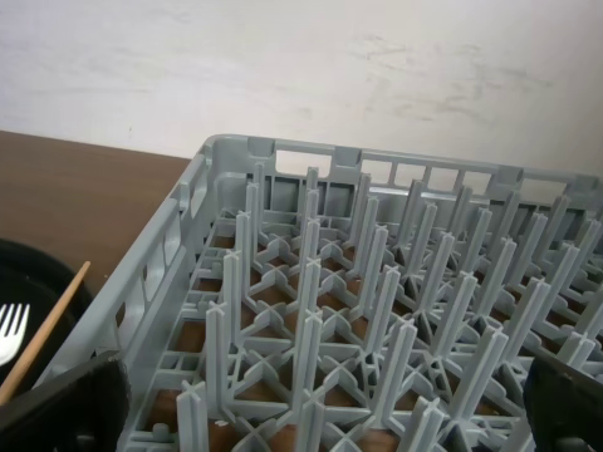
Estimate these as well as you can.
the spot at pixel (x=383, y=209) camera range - 18 in
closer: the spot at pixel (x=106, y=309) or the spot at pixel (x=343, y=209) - The spot at pixel (x=106, y=309)
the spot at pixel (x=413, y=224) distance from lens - 18 in
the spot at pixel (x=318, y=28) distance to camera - 21 in
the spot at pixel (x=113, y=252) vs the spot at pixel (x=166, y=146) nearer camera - The spot at pixel (x=113, y=252)
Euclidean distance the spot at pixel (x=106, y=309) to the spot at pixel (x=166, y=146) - 18 in
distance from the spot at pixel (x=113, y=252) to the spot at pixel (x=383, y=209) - 11 in
